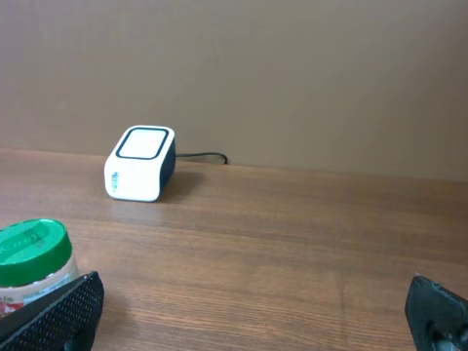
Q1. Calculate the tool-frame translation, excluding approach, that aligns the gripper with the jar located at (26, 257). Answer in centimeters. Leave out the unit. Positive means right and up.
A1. -18.4, -9.5

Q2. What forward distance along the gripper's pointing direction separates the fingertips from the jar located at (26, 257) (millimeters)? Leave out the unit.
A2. 128

